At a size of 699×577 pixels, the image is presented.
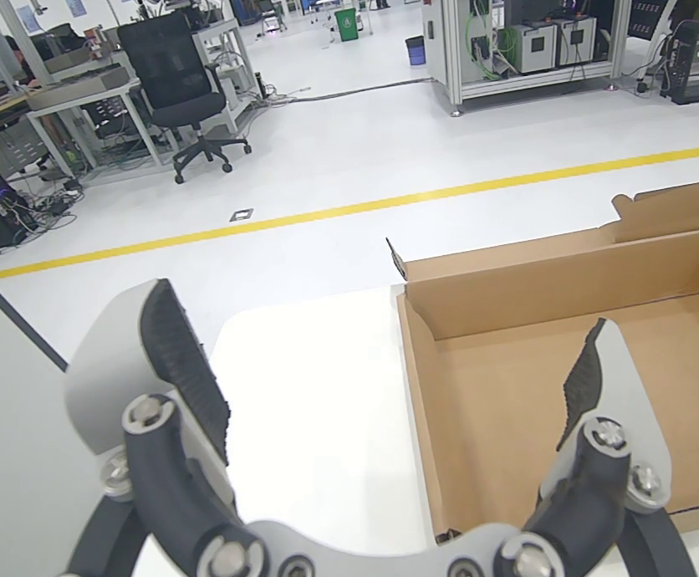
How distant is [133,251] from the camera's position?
7.758 ft

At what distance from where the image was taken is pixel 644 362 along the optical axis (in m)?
0.32

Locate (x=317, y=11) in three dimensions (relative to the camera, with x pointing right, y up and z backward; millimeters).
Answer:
(-506, 4300, -6221)

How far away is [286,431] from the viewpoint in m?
0.37

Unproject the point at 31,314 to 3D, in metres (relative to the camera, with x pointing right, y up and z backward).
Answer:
(-1.630, -0.134, -2.095)

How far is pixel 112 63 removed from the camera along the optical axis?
3.48m

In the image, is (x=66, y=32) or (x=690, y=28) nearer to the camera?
(x=690, y=28)

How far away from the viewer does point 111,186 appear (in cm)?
336.3

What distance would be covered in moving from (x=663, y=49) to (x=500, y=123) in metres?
1.22

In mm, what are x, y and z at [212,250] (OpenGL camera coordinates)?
(-718, 200, -2161)

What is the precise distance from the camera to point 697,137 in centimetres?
203.6

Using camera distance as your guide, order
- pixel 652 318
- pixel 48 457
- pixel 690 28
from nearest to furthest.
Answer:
pixel 652 318, pixel 48 457, pixel 690 28

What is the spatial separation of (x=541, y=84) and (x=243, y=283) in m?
2.59

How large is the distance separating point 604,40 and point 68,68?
4.43 m

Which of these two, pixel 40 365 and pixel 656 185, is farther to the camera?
pixel 656 185

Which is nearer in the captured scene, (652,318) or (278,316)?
(652,318)

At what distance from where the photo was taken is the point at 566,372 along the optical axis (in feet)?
1.10

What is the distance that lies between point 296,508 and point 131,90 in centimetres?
376.9

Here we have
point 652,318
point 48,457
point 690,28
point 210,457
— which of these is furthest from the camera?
point 690,28

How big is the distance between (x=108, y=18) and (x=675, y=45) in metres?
4.97

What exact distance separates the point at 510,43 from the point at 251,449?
3.44m

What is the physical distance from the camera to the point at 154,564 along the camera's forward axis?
0.927ft

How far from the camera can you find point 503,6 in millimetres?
2901
